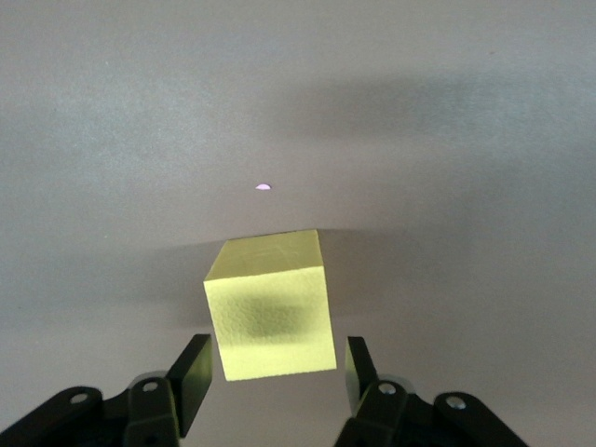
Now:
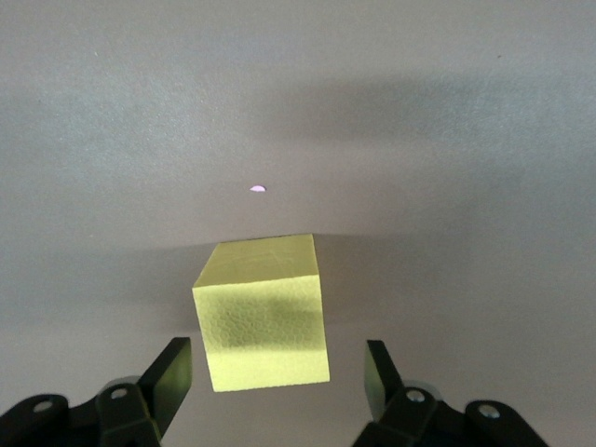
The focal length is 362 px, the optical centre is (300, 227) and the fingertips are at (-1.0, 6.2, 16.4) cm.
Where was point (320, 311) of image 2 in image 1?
[326, 302]
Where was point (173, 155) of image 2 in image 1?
[182, 158]
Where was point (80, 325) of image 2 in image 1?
[97, 323]
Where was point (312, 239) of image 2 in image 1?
[316, 234]
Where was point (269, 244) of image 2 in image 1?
[275, 240]
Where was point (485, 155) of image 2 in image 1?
[482, 149]
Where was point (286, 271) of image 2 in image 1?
[292, 264]
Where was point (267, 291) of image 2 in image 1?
[275, 283]
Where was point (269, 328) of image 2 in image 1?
[277, 318]
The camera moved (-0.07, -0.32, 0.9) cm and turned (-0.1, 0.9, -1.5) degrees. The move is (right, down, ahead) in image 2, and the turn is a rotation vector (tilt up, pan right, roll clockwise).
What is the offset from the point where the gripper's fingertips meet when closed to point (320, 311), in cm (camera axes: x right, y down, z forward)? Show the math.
Match in image 1: (326, 302)
Lens distortion: small
Without the rotation = (326, 302) rotated by (0.1, -0.9, 1.5) degrees = (318, 302)
Shift in y = 302 − 311 = -9 px, too small to triangulate
Depth by eye ≈ 17.4 cm
Right of the camera = (x − centre x) × depth / focal length = (320 − 300) × 17.4 / 362 = 1.0 cm
Down from the camera = (y − centre y) × depth / focal length = (311 − 227) × 17.4 / 362 = 4.0 cm
Offset = (right, down, depth) − fingertips = (1.0, 4.0, 17.4) − (-1.0, 6.2, 16.4) = (2.0, -2.2, 1.0) cm
Between the fingers? no
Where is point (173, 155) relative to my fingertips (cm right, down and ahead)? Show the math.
Match in image 1: (182, 158)
Lens distortion: small
Without the rotation = (182, 158) rotated by (0.1, -0.9, 1.5) degrees = (178, 154)
Shift in x = 178 − 173 = 5 px, too small to triangulate
Depth by eye ≈ 21.3 cm
Right of the camera = (x − centre x) × depth / focal length = (173 − 300) × 21.3 / 362 = -7.5 cm
Down from the camera = (y − centre y) × depth / focal length = (155 − 227) × 21.3 / 362 = -4.2 cm
Offset = (right, down, depth) − fingertips = (-7.5, -4.2, 21.3) − (-1.0, 6.2, 16.4) = (-6.5, -10.4, 4.9) cm
Between the fingers? no
